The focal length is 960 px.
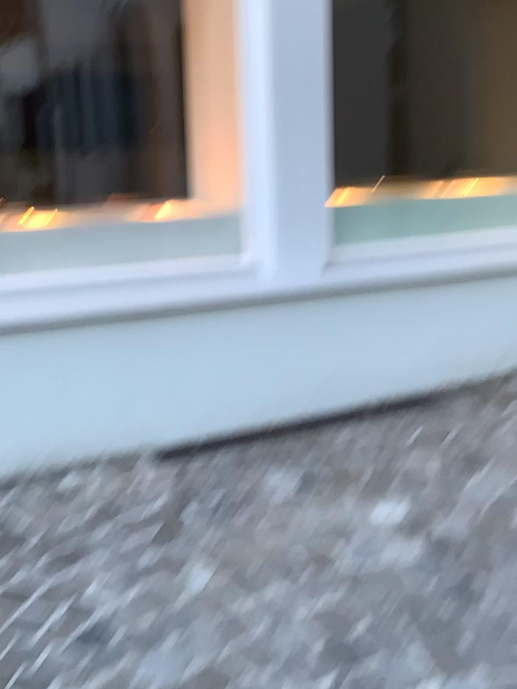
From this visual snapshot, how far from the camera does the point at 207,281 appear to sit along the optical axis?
10.2 ft

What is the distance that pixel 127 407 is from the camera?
120 inches

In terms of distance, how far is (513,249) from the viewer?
3.51m

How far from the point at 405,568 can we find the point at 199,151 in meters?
1.69

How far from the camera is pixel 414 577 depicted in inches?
87.8

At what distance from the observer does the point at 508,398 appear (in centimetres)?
319

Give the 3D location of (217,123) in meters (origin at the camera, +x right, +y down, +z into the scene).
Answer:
(-0.15, -0.78, 3.33)

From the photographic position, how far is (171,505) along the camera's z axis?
107 inches

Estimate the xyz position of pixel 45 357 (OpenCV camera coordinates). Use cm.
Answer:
(-65, 4, 293)

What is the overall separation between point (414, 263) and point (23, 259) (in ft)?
4.53

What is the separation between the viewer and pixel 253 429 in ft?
10.6

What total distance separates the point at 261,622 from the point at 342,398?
1279mm

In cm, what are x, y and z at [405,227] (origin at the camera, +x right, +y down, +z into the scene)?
(51, -41, 333)

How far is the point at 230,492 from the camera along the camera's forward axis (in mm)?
2796

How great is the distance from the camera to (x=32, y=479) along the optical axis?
2.86m

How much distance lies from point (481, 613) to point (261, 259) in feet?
4.77

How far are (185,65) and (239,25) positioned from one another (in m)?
0.25
